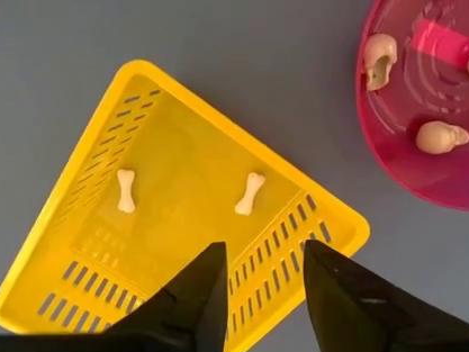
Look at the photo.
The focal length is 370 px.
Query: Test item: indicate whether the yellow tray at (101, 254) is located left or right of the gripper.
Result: left
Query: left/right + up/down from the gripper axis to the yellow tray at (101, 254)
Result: left 3.5 inches; down 2.1 inches
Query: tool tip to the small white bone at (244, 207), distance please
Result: around 3.6 inches
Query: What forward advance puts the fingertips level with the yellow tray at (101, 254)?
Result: around 4.0 inches
